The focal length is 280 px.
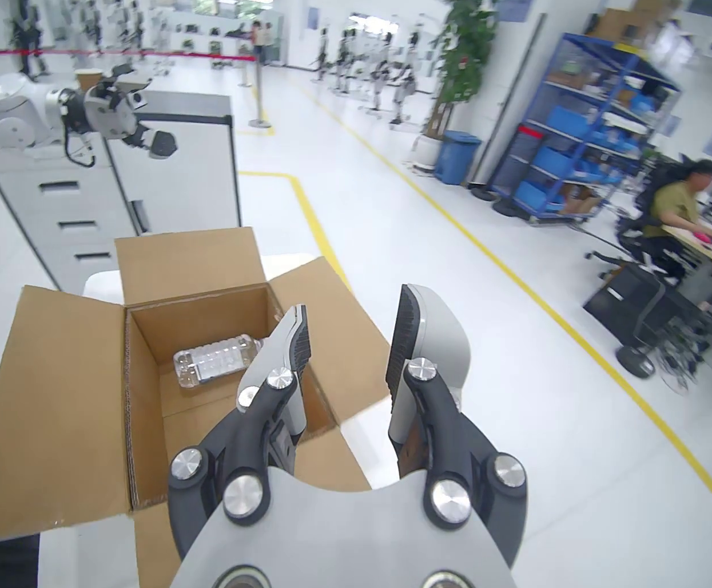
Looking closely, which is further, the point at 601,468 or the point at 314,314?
the point at 601,468

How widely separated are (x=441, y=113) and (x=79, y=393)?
3589 millimetres

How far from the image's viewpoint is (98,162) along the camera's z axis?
0.787 m

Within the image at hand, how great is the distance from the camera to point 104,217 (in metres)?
0.898

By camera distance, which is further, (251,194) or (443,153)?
(443,153)

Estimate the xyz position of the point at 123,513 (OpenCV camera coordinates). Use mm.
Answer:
(-229, 217, 257)

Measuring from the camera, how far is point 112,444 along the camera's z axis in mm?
292

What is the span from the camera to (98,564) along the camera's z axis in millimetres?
315

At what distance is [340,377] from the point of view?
1.231ft

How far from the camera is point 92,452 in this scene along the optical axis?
274mm

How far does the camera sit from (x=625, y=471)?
3.881 feet

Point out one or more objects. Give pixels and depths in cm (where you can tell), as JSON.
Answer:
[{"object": "red barrier tape", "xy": [178, 54]}, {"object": "potted plant", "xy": [466, 42], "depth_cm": 240.4}]

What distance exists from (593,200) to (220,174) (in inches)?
151.75

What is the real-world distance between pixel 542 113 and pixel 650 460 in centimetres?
288.9

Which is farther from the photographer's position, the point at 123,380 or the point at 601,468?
the point at 601,468

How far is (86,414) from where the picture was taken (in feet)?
0.963

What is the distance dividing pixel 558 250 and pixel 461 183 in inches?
51.22

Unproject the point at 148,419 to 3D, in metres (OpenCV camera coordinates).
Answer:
(-0.299, 0.184, 0.394)
